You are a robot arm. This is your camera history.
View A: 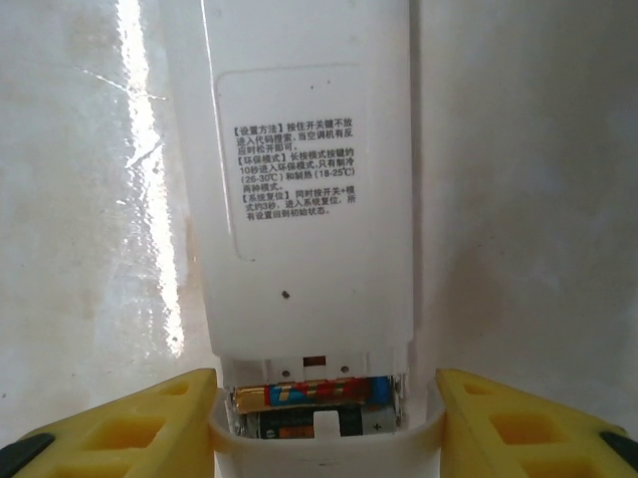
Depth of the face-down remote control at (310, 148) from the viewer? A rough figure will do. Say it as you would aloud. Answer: Nine centimetres.
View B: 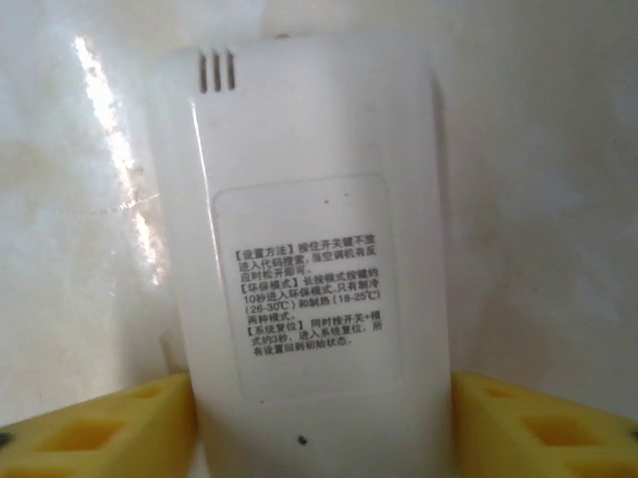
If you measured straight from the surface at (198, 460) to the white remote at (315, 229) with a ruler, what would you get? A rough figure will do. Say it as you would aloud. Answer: Seven centimetres.
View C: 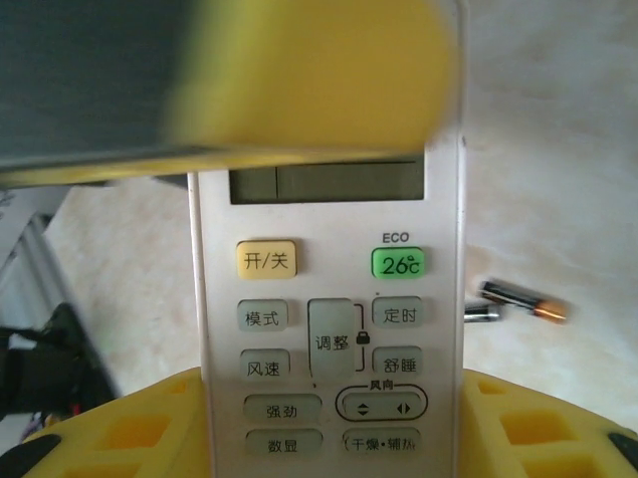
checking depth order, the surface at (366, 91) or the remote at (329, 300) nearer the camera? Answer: The surface at (366, 91).
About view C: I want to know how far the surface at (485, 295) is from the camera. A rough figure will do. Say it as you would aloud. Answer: Twenty-two centimetres.
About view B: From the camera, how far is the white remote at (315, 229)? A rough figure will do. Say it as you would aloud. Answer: Seven centimetres.
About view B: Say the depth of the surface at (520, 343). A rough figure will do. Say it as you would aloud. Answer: Ten centimetres.
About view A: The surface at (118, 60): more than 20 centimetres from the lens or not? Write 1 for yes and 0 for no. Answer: 0
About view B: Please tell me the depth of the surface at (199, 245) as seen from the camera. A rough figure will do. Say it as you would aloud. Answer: Seven centimetres.
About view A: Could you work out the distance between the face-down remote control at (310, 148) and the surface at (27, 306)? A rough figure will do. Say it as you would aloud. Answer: Nine centimetres.
